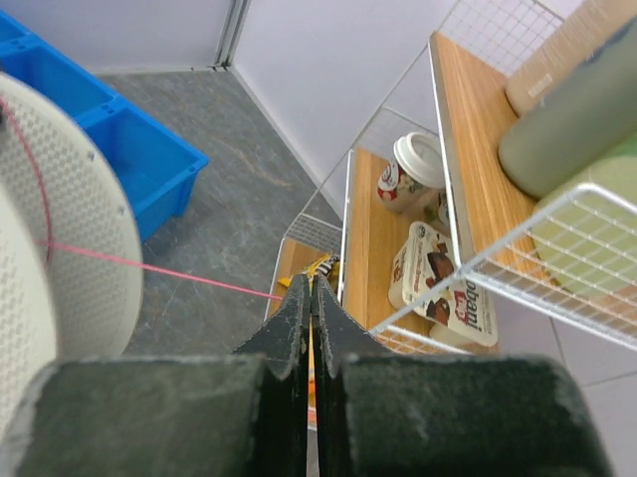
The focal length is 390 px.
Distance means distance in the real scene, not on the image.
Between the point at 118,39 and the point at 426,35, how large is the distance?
598mm

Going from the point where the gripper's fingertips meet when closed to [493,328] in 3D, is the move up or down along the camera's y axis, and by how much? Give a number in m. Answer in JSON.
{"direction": "down", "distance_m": 0.066}

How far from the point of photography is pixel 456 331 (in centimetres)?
34.2

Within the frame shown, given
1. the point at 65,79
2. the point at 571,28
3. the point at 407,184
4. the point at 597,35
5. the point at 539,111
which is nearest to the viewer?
the point at 539,111

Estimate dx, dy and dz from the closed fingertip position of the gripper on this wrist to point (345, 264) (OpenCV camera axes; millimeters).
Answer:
(32, 8, 248)

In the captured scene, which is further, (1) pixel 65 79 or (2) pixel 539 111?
(1) pixel 65 79

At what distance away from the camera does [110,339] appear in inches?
8.34

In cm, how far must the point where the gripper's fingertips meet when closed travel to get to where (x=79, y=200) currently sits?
13.4

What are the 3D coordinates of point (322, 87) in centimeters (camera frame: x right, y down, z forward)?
(1.2, -30.1, 77.3)

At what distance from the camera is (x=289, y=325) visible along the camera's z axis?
97mm

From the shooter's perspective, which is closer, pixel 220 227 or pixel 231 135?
pixel 220 227

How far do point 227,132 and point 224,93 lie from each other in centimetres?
12.4

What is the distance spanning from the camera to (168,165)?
1.985 feet

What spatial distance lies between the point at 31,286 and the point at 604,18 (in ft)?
1.35

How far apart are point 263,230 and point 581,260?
53.8 cm

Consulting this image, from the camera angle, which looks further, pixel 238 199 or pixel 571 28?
pixel 238 199

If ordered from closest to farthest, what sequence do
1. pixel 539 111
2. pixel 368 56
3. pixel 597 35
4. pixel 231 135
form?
pixel 539 111
pixel 597 35
pixel 368 56
pixel 231 135

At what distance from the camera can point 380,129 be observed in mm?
707

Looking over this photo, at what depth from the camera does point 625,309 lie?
0.799 ft

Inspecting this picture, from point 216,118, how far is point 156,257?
35.5cm

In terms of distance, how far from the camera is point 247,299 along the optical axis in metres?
0.60

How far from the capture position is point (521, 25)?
451 mm

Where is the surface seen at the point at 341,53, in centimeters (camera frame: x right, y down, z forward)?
(4.7, -34.6, 71.9)

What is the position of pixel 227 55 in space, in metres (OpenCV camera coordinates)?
(-0.216, -0.445, 0.934)

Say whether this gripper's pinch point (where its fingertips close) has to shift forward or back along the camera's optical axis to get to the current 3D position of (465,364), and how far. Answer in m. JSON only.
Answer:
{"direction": "back", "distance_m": 0.116}

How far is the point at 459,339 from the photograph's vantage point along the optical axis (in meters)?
0.35

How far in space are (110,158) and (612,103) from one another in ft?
2.08
